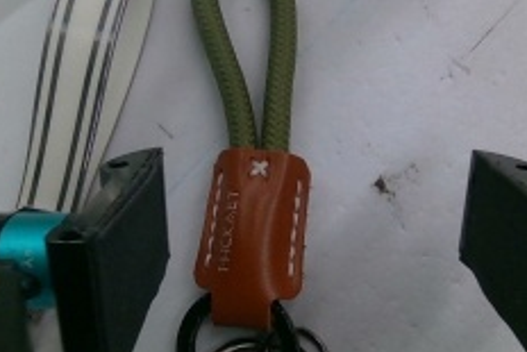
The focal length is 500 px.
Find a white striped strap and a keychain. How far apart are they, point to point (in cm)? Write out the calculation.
White striped strap: pixel (87, 57), depth ≈ 11.3 cm
Keychain: pixel (253, 228), depth ≈ 10.8 cm
Offset across the image ≈ 5.4 cm
Depth offset = 11.3 − 10.8 = 0.5 cm
Distance = √(offset across the image² + depth offset²) = √(5.4² + 0.5²) = 5.4 cm
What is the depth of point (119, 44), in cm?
13.1
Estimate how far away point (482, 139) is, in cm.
13.0
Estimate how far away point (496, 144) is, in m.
0.130
